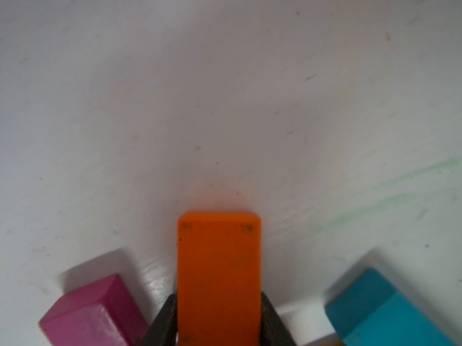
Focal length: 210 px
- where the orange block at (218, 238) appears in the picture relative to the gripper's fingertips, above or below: above
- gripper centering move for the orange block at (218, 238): 0 cm to the right, 4 cm up
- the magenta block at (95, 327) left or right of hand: left
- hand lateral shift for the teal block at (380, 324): 6 cm to the right
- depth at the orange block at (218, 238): 7 cm
